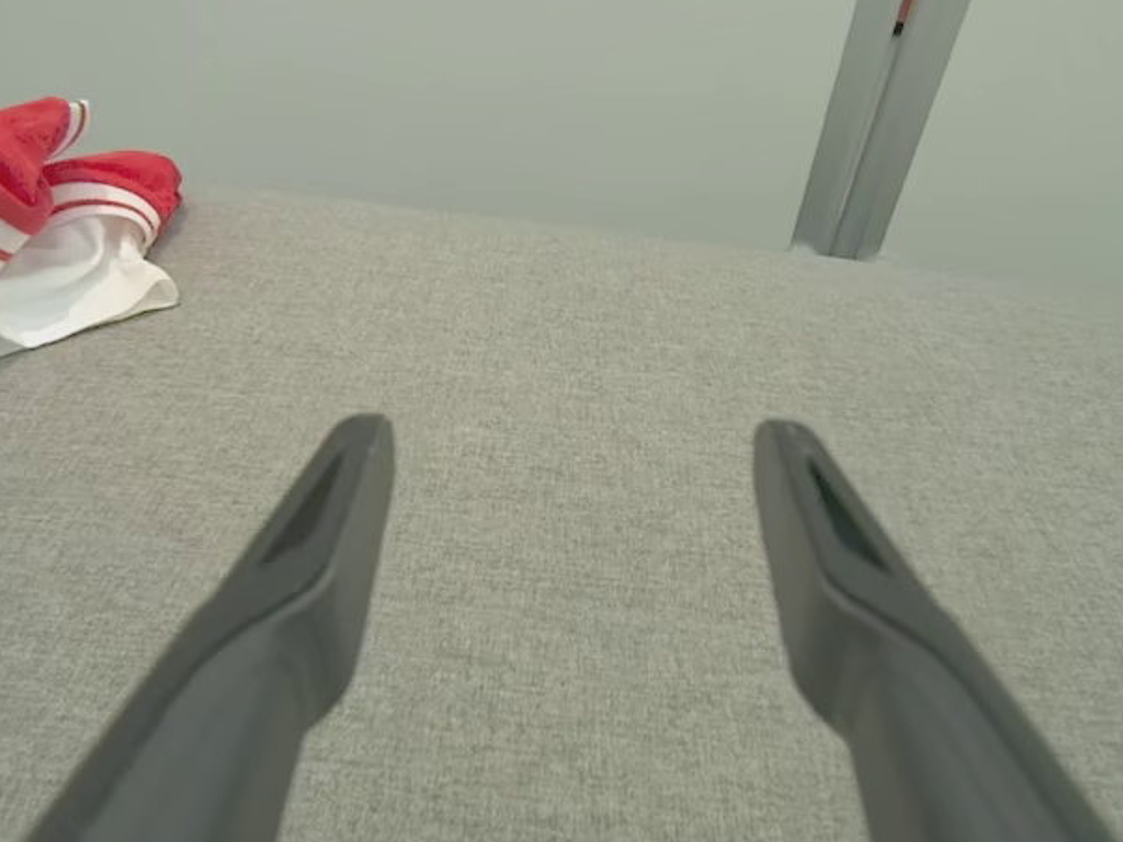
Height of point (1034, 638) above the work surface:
0mm
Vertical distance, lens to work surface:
185mm
